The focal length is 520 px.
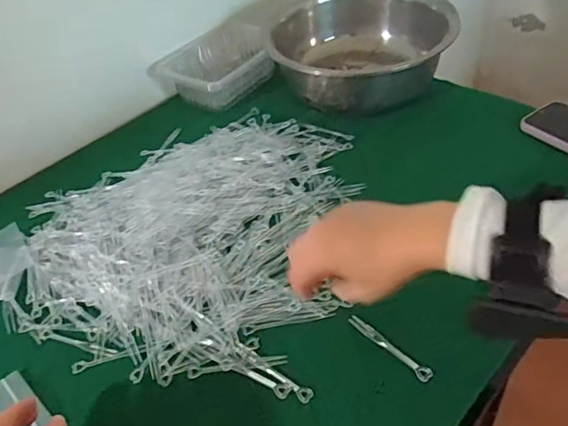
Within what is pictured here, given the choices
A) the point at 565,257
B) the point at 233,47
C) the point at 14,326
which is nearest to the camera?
the point at 565,257

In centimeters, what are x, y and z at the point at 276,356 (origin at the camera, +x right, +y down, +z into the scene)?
(-0.6, 12.5, 45.5)

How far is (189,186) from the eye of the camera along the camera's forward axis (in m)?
0.61

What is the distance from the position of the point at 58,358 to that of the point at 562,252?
42.6cm

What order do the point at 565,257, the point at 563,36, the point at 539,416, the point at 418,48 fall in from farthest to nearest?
the point at 563,36 → the point at 539,416 → the point at 418,48 → the point at 565,257

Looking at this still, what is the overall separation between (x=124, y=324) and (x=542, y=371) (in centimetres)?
87.4

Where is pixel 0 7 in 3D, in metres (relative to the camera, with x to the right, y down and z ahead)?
(-0.464, -0.335, 0.855)

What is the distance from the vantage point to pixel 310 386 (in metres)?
0.43

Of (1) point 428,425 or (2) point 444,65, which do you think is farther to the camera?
(2) point 444,65

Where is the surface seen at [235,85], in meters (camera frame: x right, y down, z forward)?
(-0.070, -0.184, 0.755)

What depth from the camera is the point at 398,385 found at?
42.6 cm

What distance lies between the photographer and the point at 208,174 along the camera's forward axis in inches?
24.66

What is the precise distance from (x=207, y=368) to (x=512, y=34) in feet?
4.61

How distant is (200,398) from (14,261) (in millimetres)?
279

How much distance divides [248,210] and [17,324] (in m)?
0.26

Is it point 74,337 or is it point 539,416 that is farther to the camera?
point 539,416

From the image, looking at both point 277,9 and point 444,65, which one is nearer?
point 277,9

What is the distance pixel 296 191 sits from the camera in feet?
2.01

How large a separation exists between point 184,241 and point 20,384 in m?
0.20

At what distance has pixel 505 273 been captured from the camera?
35.1 cm

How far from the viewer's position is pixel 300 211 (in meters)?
0.59

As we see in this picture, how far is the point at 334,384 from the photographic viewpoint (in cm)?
43.2

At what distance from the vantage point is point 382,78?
0.69m
